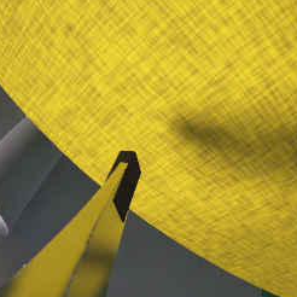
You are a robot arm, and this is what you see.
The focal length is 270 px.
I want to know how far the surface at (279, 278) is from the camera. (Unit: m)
I'd estimate 0.273 meters.
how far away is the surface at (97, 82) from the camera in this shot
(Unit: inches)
6.7 inches or so.
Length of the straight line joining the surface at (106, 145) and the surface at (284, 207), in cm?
Somewhere around 14.9 centimeters.
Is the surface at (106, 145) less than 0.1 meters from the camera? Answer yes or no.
No
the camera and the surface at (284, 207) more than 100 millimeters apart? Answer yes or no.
Yes
